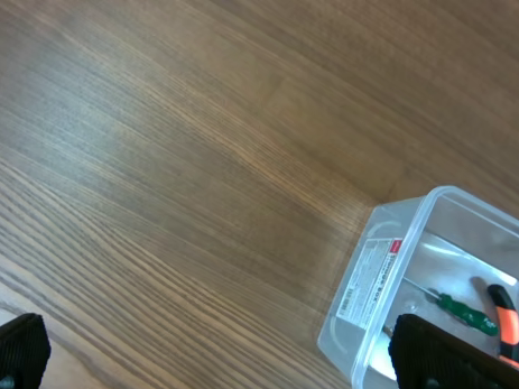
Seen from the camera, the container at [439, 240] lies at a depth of 38.7 cm.
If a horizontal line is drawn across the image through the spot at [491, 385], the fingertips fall above it.
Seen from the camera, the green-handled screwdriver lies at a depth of 38.2 cm.
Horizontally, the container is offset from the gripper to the right.
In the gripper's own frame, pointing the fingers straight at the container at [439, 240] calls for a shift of 23.3 cm to the right and 13.4 cm down.
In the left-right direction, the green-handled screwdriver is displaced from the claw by 26.8 cm to the right.
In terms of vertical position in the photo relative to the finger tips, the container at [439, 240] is further up.
